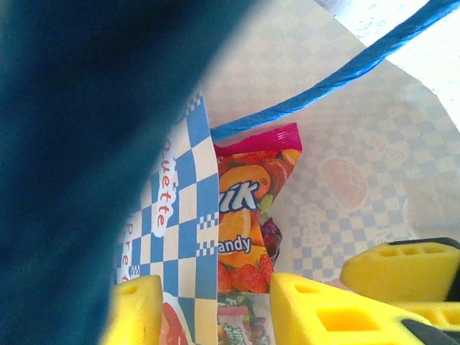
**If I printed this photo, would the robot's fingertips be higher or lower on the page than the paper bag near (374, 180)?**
Lower

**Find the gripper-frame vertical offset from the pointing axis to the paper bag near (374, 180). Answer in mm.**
Down by 53 millimetres

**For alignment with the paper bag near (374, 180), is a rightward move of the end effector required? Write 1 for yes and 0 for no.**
1

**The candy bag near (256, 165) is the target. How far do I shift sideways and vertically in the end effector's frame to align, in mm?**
Right by 35 millimetres, down by 33 millimetres

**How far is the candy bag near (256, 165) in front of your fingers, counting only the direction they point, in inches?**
Approx. 6.6 inches

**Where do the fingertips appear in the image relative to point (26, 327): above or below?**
Above

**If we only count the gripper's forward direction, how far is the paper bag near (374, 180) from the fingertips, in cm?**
Approx. 17.8 centimetres

